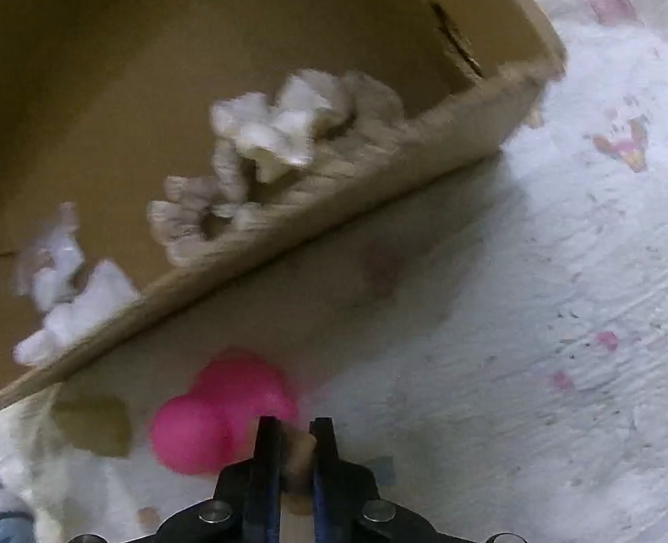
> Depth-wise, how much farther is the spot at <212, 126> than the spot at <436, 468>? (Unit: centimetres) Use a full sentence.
The spot at <212, 126> is more remote from the camera than the spot at <436, 468> by 6 cm.
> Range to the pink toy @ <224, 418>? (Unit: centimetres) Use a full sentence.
Relative to the camera, the pink toy @ <224, 418> sits at a depth of 12 cm.
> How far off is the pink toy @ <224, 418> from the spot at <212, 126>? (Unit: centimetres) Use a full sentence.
The estimated distance from the pink toy @ <224, 418> to the spot at <212, 126> is 12 cm.
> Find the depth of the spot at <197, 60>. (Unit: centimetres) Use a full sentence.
In camera coordinates, the spot at <197, 60> has a depth of 17 cm.
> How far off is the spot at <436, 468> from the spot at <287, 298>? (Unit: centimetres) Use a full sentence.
The 3D distance between the spot at <287, 298> and the spot at <436, 468> comes to 8 cm.
